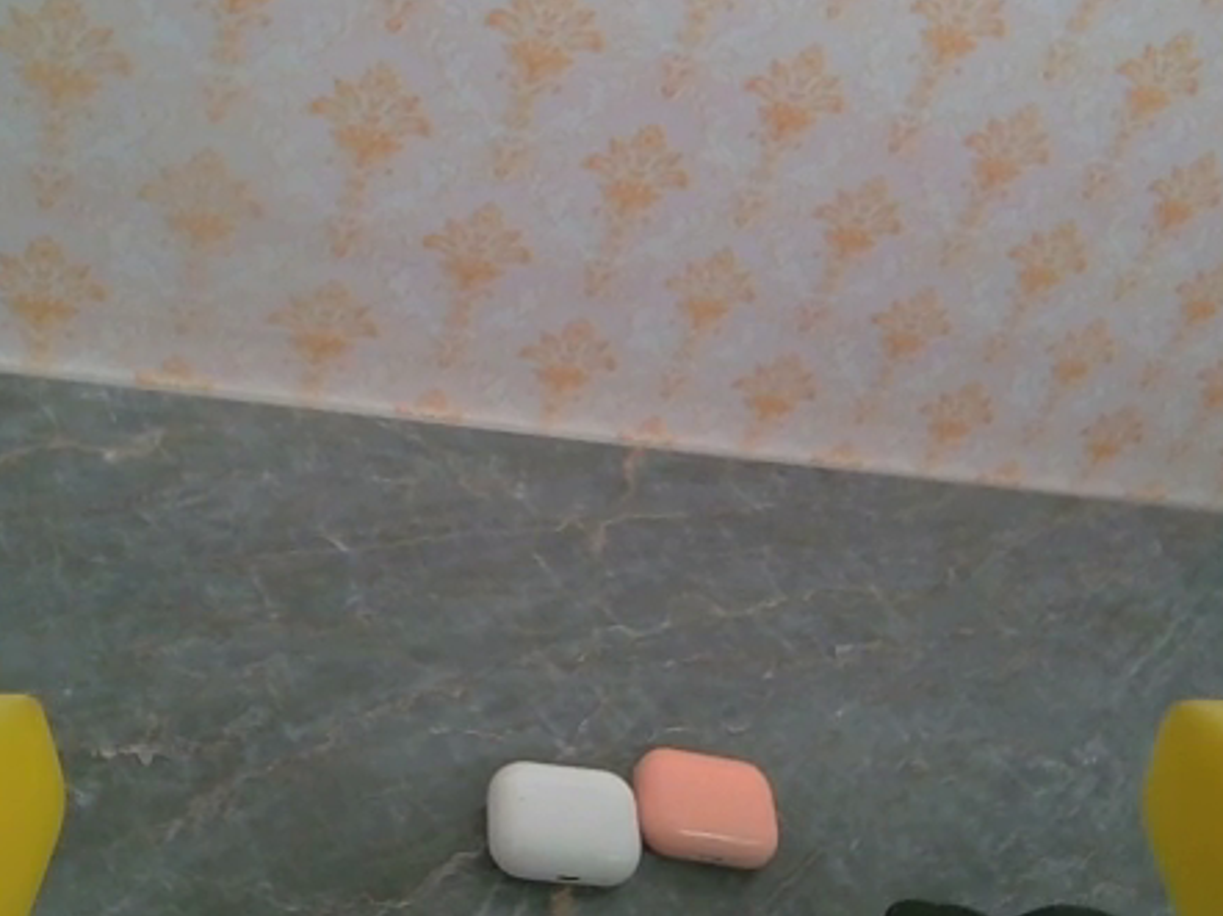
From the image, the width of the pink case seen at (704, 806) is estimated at 5.9 centimetres.
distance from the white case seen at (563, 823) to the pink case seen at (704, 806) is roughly 6.2 centimetres
